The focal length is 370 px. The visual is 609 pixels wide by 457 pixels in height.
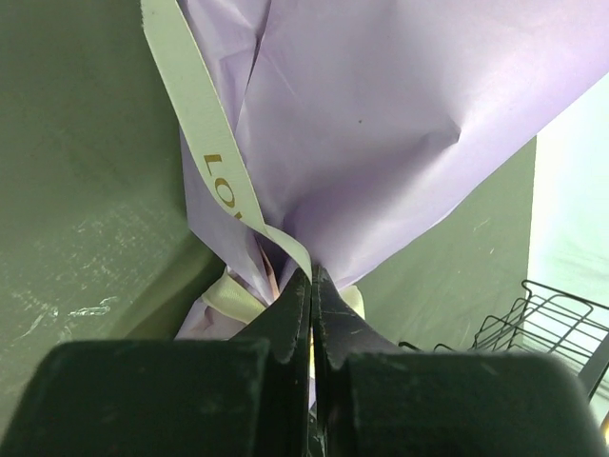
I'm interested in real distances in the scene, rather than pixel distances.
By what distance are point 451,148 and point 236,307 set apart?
0.392ft

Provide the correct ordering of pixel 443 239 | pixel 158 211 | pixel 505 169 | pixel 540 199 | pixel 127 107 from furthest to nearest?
pixel 540 199 → pixel 505 169 → pixel 443 239 → pixel 158 211 → pixel 127 107

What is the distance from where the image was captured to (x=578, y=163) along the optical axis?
0.485 m

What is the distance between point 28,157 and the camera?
12.9 centimetres

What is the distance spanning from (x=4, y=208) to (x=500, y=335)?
0.706 meters

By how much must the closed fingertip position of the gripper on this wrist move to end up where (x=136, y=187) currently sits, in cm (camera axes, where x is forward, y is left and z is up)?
(0.8, 7.4, 3.7)

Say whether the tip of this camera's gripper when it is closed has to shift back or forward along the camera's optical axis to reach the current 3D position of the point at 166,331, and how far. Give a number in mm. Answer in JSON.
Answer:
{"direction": "forward", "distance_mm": 43}

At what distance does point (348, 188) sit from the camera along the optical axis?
0.416 ft

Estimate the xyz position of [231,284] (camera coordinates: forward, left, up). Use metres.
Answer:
(0.179, 0.037, -0.027)

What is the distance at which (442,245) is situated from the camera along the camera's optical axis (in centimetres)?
38.5

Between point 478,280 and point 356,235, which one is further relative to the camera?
point 478,280

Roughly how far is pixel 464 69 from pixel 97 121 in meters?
0.128

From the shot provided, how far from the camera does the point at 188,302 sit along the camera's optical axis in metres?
0.195

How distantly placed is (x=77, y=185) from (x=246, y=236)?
0.068 meters

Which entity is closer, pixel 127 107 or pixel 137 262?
pixel 127 107

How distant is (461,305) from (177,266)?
0.413 metres

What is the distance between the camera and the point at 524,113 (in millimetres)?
102

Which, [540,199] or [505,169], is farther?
[540,199]

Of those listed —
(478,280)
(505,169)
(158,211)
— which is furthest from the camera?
(478,280)

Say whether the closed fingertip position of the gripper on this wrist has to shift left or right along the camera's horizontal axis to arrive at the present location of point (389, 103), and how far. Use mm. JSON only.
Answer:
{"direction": "right", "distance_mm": 22}

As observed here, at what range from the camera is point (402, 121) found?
0.108m

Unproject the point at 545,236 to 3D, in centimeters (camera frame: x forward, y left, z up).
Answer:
(61.8, -39.7, -1.3)

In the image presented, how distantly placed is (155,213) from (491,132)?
137 millimetres

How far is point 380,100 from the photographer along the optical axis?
0.109 metres

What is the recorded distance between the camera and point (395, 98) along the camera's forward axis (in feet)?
0.348

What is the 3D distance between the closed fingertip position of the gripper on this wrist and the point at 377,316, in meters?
0.212

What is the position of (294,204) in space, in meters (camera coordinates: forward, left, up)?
(0.145, 0.006, 0.010)
